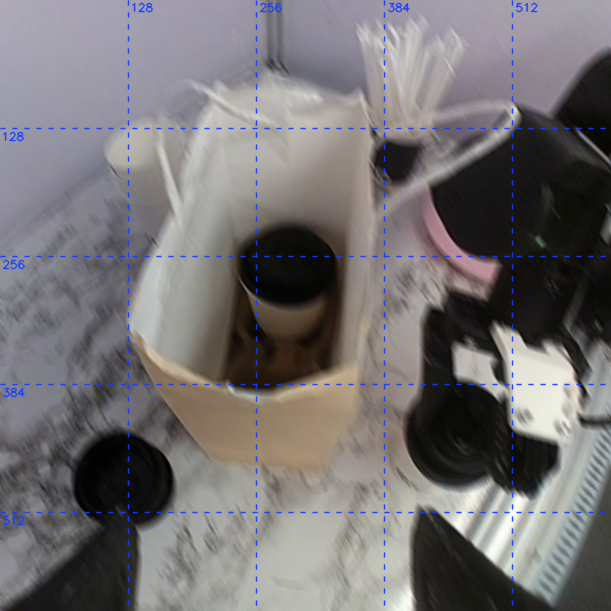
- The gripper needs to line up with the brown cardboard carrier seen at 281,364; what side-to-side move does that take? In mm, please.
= 10 to the right
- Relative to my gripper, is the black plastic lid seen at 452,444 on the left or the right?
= right
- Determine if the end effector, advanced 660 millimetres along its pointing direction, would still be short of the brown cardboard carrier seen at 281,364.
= No.
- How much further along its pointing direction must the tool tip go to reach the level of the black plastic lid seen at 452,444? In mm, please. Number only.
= 164
